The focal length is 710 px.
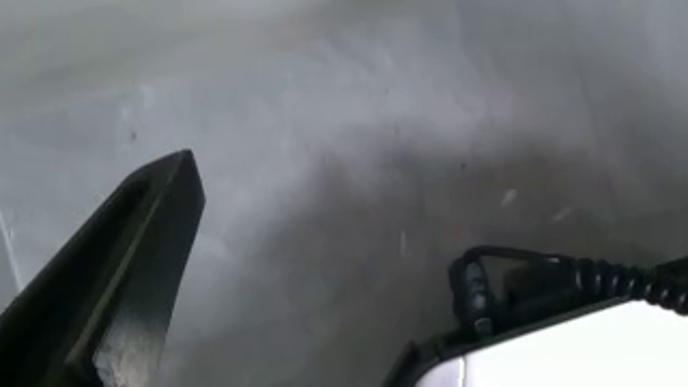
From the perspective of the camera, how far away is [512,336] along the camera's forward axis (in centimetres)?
40.6

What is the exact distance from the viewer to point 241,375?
2.137 feet

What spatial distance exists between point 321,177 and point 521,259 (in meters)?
0.244

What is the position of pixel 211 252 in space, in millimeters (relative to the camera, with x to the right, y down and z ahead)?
(-116, 53, 646)

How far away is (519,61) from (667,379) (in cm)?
33.2

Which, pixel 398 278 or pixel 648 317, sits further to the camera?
pixel 398 278

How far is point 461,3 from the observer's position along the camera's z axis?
640mm

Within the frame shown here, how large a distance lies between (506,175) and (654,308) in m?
0.259

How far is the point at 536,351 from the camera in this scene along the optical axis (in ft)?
1.329

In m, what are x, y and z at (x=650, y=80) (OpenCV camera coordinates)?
(0.289, -0.106, 0.640)

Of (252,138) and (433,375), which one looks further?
(252,138)

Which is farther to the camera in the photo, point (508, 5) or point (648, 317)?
point (508, 5)

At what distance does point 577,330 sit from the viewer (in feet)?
1.322

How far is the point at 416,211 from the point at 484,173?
0.073m

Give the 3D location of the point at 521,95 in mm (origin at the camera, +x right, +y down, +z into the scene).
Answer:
(165, -90, 641)

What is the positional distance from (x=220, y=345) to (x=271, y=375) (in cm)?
5.4

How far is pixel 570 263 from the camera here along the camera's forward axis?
0.430 m

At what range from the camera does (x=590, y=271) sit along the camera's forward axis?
418mm

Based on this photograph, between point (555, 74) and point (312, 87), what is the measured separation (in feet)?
0.733

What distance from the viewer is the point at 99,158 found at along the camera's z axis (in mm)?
642

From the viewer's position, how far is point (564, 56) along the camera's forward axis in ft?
2.101
